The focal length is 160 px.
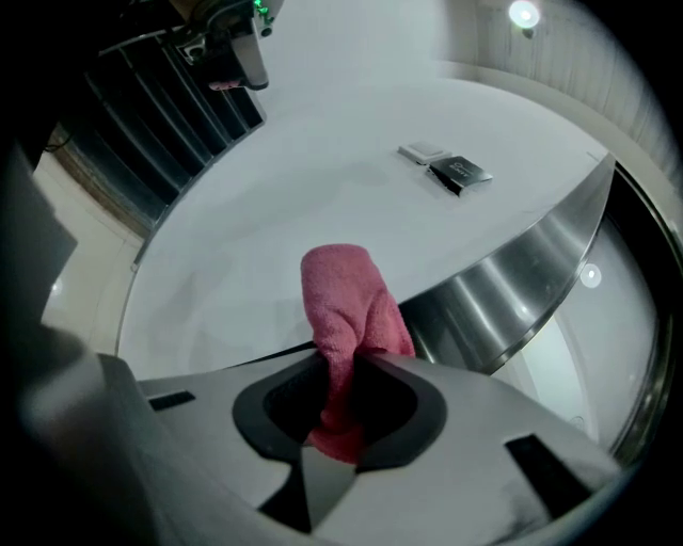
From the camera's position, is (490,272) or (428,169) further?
(428,169)

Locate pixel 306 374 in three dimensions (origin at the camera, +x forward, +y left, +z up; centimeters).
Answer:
(7.2, 1.9, -5.6)

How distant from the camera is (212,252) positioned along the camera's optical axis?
313mm

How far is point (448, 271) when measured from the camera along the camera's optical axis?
0.166 m

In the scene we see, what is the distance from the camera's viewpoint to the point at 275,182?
0.374 m

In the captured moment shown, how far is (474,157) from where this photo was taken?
0.817 feet

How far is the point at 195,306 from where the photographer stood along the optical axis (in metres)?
0.252

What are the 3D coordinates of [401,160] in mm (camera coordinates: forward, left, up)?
(290, -123, 224)

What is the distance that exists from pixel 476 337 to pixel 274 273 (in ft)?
0.824

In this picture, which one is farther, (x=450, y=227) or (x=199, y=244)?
(x=199, y=244)

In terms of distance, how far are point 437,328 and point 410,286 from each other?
65 mm

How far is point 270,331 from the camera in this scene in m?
0.189

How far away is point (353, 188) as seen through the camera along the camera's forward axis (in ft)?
0.912

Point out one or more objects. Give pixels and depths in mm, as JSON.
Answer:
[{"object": "cloth", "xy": [348, 309], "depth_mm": 102}]

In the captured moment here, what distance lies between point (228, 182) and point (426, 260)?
73.0 centimetres

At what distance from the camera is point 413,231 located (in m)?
0.204

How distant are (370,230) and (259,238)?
205 mm

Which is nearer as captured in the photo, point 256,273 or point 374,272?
point 374,272
